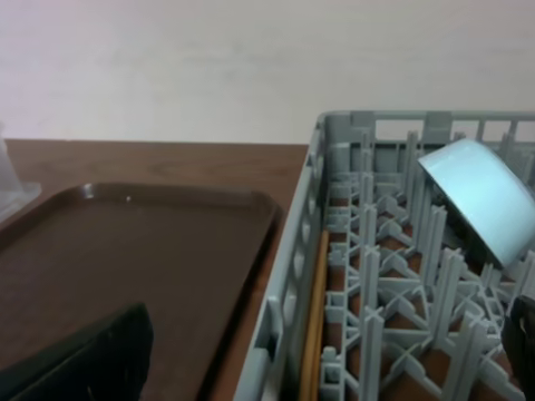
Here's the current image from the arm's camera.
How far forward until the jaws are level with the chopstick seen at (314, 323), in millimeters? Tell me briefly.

140 mm forward.

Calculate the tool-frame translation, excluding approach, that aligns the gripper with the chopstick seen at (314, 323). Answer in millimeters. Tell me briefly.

The gripper should go 7 mm left and 131 mm down.

